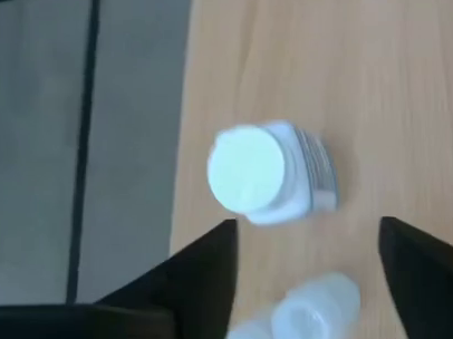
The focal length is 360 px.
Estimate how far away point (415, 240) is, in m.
0.087
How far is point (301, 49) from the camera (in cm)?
24.6
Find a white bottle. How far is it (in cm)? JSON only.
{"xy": [314, 318], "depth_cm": 16.9}
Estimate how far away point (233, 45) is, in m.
0.269
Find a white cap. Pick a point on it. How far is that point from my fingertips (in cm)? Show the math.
Where the fingertips would meet: pixel (308, 235), depth ~ 11.0 cm
White cap: pixel (247, 161), depth ~ 16.4 cm
Forward = object depth - fingertip depth = 16.4 - 11.0 = 5.4 cm
Right of the fingertips ~ -2.3 cm
Down from the fingertips ~ -2.4 cm
Total distance = sqrt(forward**2 + right**2 + down**2) = sqrt(5.4**2 + (-2.3)**2 + (-2.4)**2) = 6.3 cm
